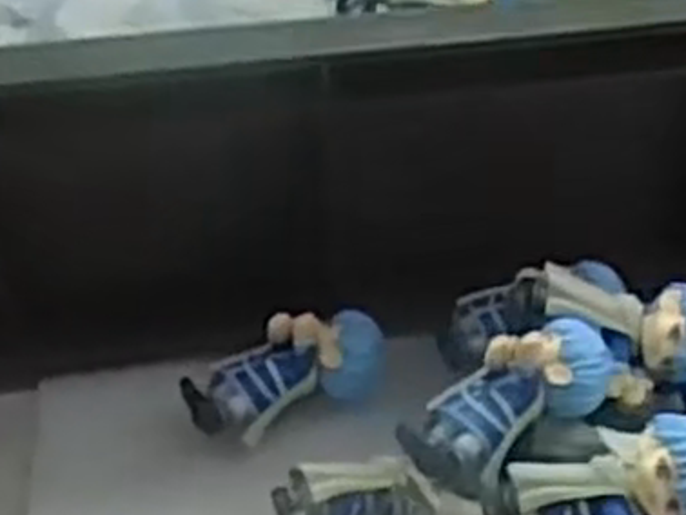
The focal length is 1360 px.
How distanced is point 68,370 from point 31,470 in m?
0.04

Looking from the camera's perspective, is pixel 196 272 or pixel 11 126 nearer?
pixel 11 126

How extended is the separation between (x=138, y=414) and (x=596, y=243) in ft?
0.53

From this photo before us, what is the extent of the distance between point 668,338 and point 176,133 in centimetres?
15.5

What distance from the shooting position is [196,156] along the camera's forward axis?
16.04 inches

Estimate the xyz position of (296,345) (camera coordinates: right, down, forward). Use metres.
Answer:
(-0.014, 0.027, 0.429)

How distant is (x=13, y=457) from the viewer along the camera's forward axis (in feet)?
1.43

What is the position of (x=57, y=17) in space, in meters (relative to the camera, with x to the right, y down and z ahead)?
(-0.114, -0.097, 0.559)

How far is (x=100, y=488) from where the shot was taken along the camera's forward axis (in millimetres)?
422

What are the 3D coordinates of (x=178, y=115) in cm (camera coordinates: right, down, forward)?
(-4.7, -4.1, 39.7)

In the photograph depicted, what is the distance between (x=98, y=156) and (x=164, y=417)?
0.09 metres

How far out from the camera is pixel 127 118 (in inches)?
15.64

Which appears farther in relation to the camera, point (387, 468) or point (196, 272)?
point (196, 272)

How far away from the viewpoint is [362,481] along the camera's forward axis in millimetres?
390

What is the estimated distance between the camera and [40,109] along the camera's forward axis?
1.283 ft

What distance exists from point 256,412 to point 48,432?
6.7 centimetres

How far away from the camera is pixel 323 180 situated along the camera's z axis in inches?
16.40

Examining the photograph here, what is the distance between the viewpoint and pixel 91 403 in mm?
447

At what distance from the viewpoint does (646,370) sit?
39.6 cm

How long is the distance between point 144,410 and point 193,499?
1.47 inches
